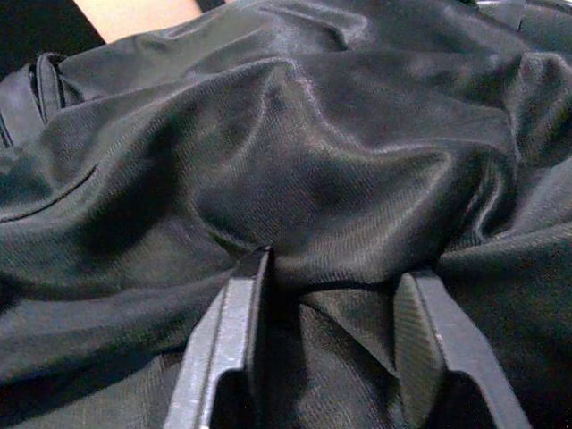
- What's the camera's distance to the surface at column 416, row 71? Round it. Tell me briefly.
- It's roughly 12 cm from the lens.
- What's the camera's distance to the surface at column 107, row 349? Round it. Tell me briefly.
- Close to 9 cm.
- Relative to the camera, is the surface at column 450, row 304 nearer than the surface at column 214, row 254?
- Yep
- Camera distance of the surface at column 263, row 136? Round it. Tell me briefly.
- 10 cm, roughly.
